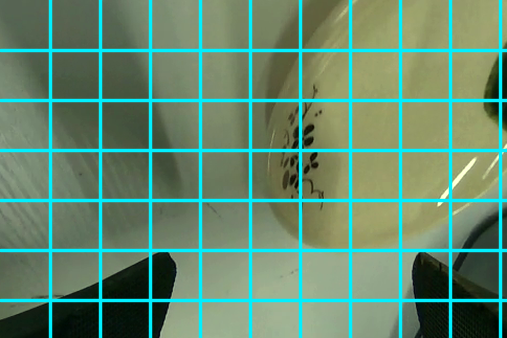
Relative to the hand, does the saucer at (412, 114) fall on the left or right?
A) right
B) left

A)

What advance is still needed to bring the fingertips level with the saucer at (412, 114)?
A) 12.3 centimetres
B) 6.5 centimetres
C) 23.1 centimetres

B)

